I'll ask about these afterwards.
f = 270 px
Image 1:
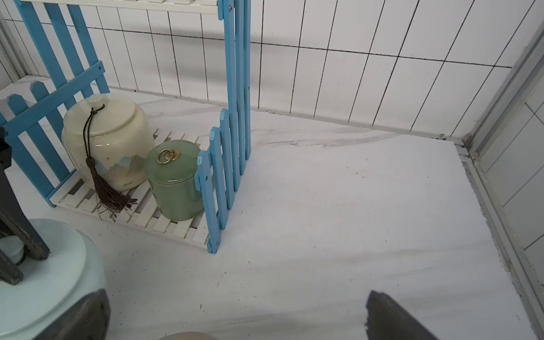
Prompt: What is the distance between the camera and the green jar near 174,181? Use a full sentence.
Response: From the lens, the green jar near 174,181 is about 33.4cm away.

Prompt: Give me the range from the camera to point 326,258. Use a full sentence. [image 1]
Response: Along the camera's viewing axis, point 326,258 is 39.5cm out.

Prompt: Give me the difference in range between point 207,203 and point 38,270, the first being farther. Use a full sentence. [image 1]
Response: Behind point 38,270, at a greater camera distance, sits point 207,203, by 12.1cm.

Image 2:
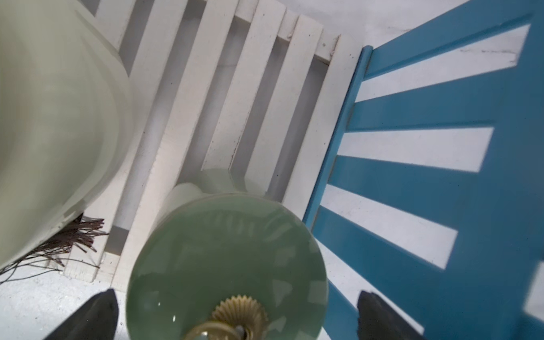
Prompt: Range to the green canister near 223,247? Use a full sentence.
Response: In camera coordinates, the green canister near 223,247 has a depth of 9.3cm.

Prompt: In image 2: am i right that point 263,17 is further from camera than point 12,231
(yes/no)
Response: yes

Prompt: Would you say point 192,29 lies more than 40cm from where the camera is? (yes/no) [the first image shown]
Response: yes

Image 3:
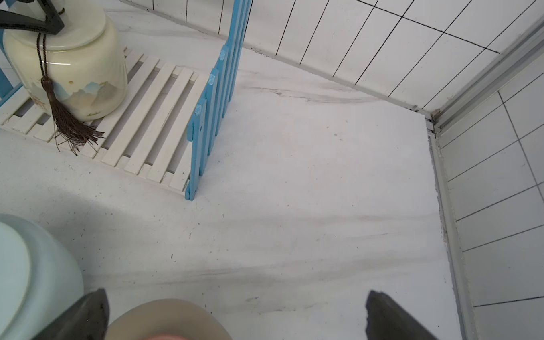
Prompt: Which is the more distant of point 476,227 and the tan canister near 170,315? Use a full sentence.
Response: Of the pair point 476,227 and the tan canister near 170,315, the one farther out is point 476,227.

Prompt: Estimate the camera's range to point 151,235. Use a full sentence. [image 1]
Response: Point 151,235 lies at roughly 39.0cm from the camera.

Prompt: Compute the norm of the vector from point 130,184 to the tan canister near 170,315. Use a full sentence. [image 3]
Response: The straight-line distance between point 130,184 and the tan canister near 170,315 is 20.7cm.

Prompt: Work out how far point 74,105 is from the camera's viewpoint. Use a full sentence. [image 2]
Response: The range from the camera to point 74,105 is 7.4cm.

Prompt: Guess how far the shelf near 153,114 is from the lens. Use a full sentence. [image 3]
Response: By my estimate, the shelf near 153,114 is 40.1cm from the camera.

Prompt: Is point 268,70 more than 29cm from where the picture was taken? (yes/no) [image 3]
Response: yes

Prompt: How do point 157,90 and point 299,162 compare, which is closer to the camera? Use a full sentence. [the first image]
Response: Comparing point 157,90 with point 299,162, the nearer to the camera is point 299,162.

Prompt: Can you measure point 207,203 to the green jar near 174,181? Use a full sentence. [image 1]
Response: The actual distance between point 207,203 and the green jar near 174,181 is close to 5.9cm.

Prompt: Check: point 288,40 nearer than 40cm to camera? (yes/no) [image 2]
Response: yes

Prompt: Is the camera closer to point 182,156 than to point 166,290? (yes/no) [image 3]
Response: no

